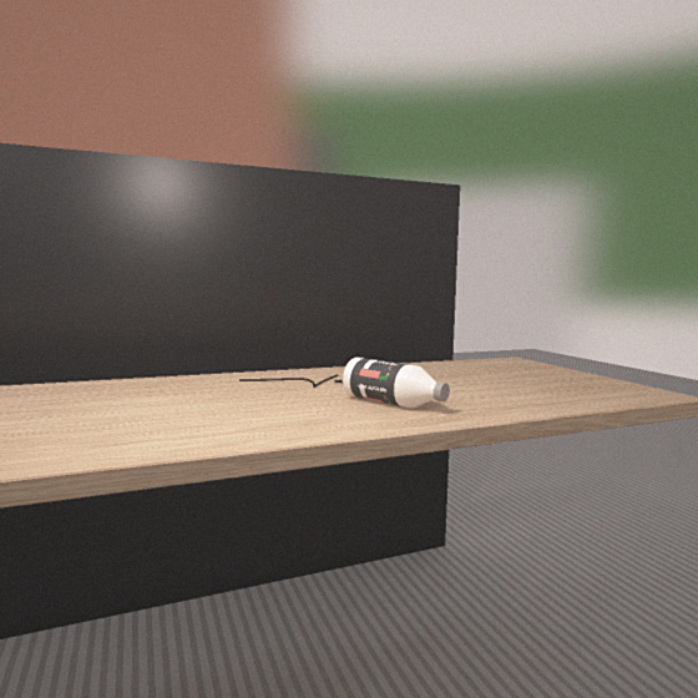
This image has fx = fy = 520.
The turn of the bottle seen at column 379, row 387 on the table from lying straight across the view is 40 deg.
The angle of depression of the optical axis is 8 deg.
